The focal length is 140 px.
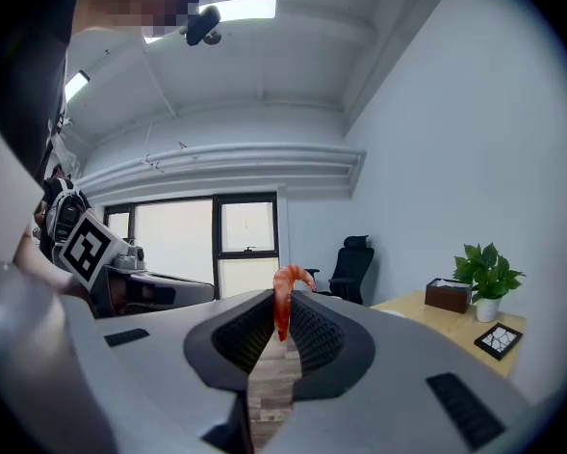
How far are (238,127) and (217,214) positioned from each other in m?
1.301

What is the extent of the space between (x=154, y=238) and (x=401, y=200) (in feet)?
10.962

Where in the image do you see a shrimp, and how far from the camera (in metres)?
(281, 303), 0.107 metres

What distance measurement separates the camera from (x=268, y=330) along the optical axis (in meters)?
0.095

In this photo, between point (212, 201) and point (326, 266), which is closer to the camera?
point (326, 266)

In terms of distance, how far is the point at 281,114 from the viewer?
1.848 metres

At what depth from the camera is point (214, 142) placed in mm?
1712

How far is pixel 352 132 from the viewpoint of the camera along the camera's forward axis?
5.387ft

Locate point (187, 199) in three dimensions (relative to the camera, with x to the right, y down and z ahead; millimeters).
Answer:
(-1506, -429, 1998)

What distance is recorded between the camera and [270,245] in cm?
210.9

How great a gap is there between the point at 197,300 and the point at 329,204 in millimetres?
1962

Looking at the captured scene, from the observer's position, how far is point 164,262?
1.926m

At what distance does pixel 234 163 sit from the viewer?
160.6 centimetres

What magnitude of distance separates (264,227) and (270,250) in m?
0.341

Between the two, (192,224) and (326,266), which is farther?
(192,224)

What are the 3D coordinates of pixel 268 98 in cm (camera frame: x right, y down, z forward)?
(-24.9, -203.5, 182.9)

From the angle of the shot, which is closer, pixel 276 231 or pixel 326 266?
pixel 326 266

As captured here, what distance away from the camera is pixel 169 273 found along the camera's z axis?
6.296 feet
